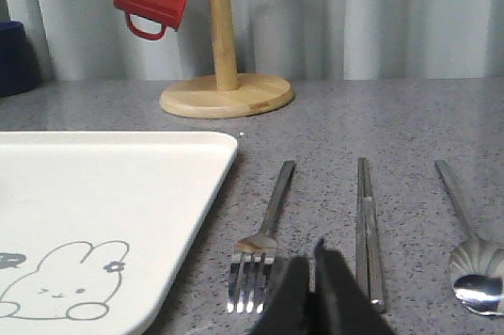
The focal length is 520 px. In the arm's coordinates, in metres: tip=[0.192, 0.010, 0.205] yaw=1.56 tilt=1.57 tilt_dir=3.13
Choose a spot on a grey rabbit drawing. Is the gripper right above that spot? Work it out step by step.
Grey rabbit drawing: at (73, 283)
Going straight down, the gripper lands: below the image
Error right in the image ≈ -0.136 m
Error up in the image ≈ 0.143 m
Image right, in the arm's axes = (cos(yaw), sin(yaw)) = (cos(1.56), sin(1.56)) = (0.011, 1.000)
Image up, in the arm's axes = (-sin(yaw), cos(yaw)) = (-1.000, 0.011)
Move = error right * image right + error up * image up = -0.136 * (0.011, 1.000) + 0.143 * (-1.000, 0.011) = (-0.144, -0.134) m
Target = tip + move = (0.192, 0.010) + (-0.144, -0.134) = (0.048, -0.124) m
Length of the move = sqrt((-0.144)^2 + (-0.134)^2) = 0.197 m
Lined up (within 0.02 m)? 0.197 >= 0.02, so no
